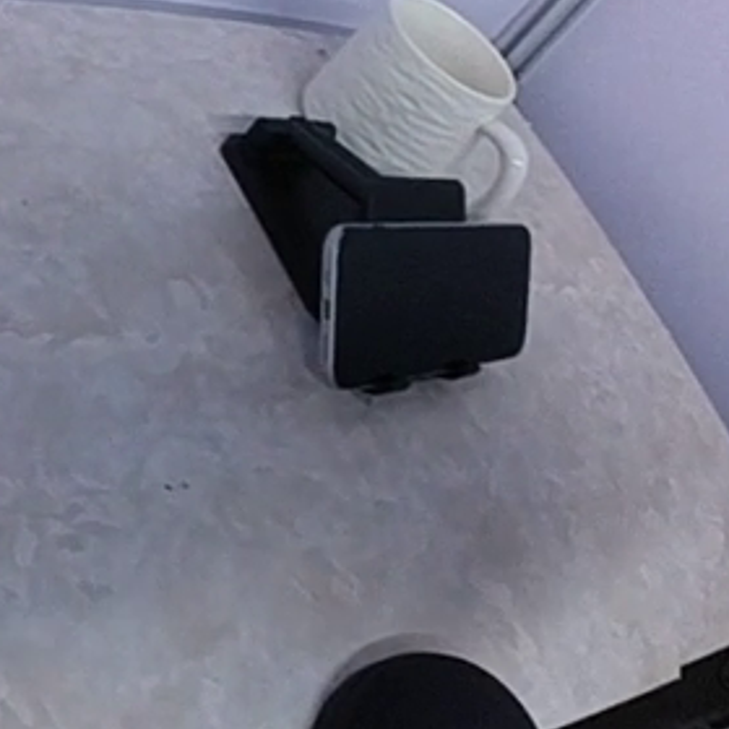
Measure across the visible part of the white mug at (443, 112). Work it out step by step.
Physical size ~ 12.1 cm
Edges: (350, 39), (524, 176)
Apparent size = sqrt((524 - 350)**2 + (176 - 39)**2) = 221 px
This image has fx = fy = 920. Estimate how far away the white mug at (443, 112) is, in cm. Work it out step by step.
Depth = focal length * physical size / apparent size = 920 * 12.1 / 221 = 50.4 cm
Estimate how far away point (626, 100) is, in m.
0.697
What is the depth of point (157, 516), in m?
0.330
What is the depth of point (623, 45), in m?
0.690
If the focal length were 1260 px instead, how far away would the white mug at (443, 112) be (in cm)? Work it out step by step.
Depth = focal length * physical size / apparent size = 1260 * 12.1 / 221 = 69.0 cm
